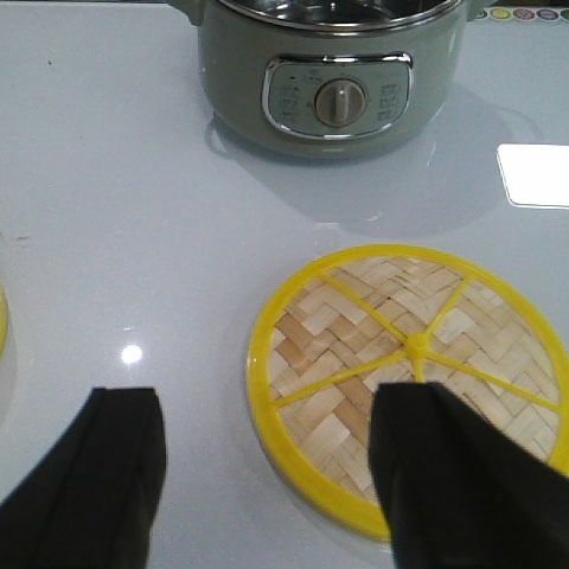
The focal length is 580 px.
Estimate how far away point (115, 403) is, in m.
0.10
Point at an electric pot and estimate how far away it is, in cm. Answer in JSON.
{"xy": [312, 77], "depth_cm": 45.8}
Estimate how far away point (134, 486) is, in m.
0.09
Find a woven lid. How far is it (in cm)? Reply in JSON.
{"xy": [372, 314], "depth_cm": 40.8}
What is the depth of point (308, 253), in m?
0.49
